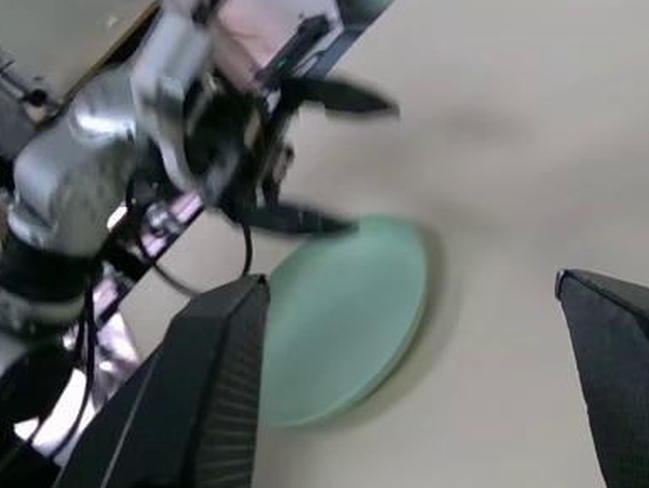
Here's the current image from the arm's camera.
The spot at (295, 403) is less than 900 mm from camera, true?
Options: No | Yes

Yes

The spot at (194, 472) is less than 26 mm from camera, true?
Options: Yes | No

No

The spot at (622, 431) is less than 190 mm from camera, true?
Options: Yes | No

Yes

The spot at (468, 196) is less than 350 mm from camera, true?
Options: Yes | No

No

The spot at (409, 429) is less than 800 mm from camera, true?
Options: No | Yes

Yes

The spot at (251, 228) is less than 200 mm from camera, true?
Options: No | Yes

No

